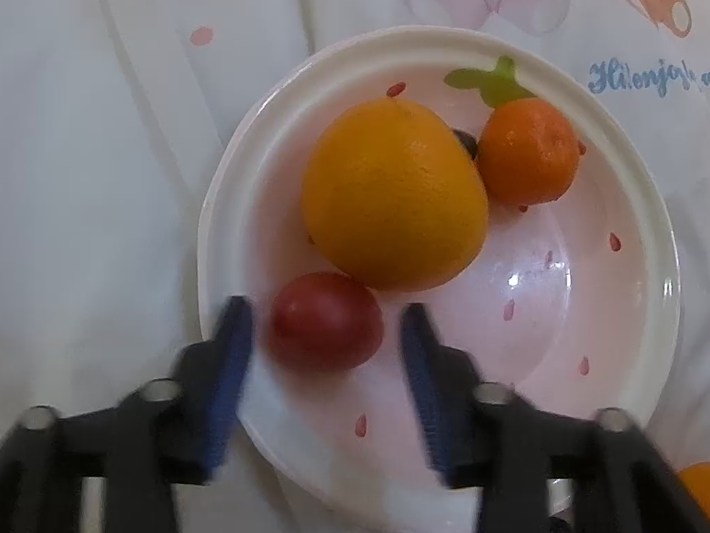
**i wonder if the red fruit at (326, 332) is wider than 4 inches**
nope

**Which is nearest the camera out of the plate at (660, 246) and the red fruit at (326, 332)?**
That would be the red fruit.

